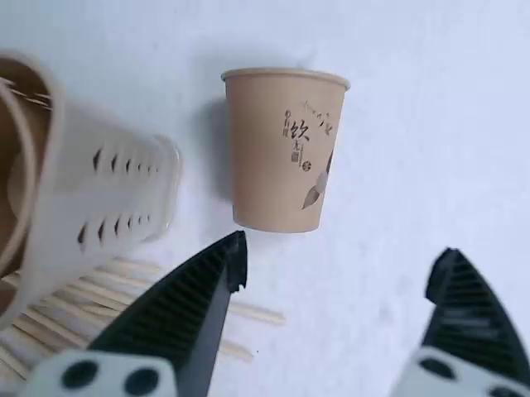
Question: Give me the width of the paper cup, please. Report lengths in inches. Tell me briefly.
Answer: About 2.3 in.

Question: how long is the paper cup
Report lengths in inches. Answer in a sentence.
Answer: I'd say 3.3 in.

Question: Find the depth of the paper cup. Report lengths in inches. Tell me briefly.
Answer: Somewhere near 7.7 in.

